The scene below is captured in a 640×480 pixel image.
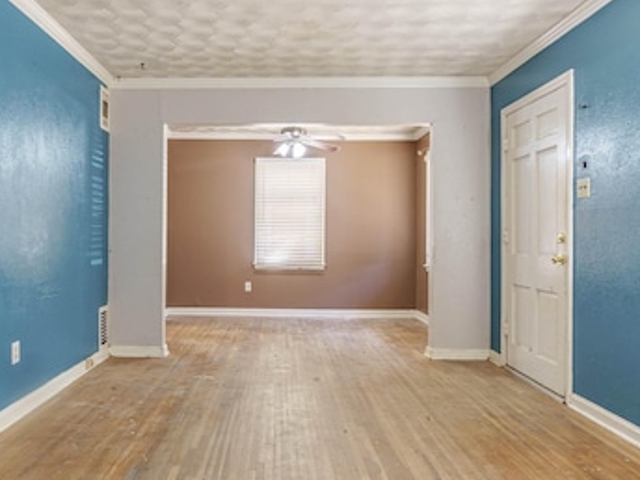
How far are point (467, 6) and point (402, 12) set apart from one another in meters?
0.39

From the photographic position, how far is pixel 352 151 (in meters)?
7.49

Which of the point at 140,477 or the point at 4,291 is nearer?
the point at 140,477

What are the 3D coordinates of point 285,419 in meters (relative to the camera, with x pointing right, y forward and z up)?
(-0.21, 3.05, -1.07)

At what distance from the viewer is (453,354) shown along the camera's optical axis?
4804 millimetres

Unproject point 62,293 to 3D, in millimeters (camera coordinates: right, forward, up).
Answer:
(-1827, 3547, -378)

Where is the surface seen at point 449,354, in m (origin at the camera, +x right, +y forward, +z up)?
(1.14, 4.80, -1.04)

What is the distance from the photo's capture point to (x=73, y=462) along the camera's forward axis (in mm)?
2316

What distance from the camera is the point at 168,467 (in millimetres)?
2307

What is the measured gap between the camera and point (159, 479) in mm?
2190

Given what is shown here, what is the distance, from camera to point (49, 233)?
10.9 feet

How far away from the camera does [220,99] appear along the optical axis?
4.64 m

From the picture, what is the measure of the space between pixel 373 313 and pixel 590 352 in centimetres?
426

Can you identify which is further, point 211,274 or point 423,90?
point 211,274

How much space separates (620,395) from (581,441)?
14.2 inches

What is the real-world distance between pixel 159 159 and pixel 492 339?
3.37m

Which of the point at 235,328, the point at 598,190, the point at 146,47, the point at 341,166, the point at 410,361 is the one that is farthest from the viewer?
the point at 341,166

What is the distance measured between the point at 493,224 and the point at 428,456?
2724 mm

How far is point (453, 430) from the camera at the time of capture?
9.67 feet

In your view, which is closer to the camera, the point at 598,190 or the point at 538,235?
the point at 598,190

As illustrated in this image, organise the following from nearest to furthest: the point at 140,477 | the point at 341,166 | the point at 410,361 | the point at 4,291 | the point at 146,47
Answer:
the point at 140,477 → the point at 4,291 → the point at 146,47 → the point at 410,361 → the point at 341,166

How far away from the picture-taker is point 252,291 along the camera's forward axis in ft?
24.2

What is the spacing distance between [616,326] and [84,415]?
307 cm
